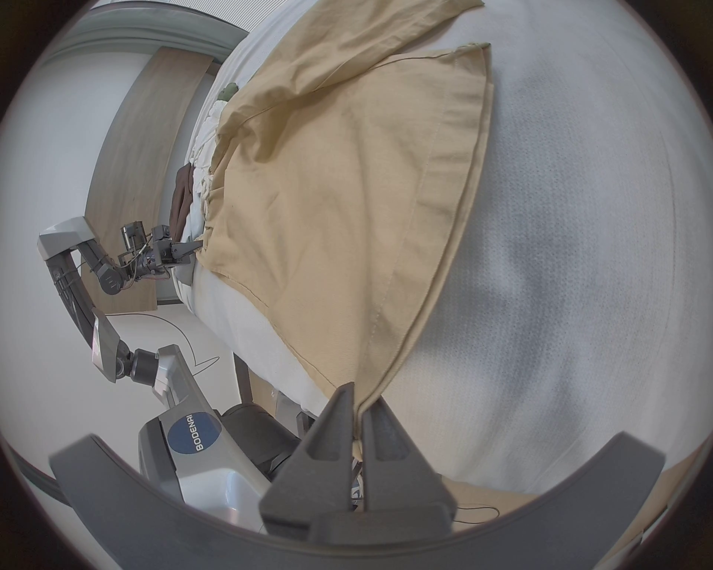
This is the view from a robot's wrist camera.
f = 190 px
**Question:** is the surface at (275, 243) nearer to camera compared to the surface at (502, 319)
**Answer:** no

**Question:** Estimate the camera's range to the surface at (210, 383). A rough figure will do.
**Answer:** ~0.97 m

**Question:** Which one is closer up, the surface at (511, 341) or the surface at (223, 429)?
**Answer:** the surface at (511, 341)

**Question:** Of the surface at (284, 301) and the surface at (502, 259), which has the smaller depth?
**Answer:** the surface at (502, 259)

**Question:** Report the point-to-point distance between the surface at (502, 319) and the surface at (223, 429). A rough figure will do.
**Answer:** ~0.32 m

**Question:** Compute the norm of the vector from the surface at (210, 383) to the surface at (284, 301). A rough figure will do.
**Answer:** ~1.34 m

